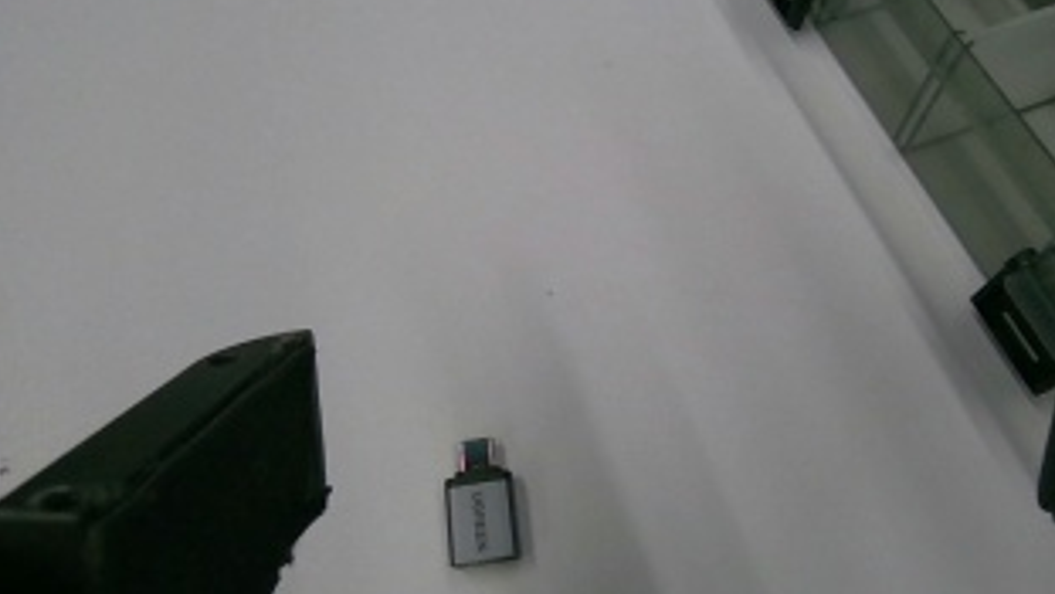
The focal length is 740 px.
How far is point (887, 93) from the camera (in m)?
0.19
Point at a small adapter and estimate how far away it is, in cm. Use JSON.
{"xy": [483, 544], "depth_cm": 15.4}
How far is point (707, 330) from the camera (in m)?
0.18
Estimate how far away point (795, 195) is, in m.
0.19
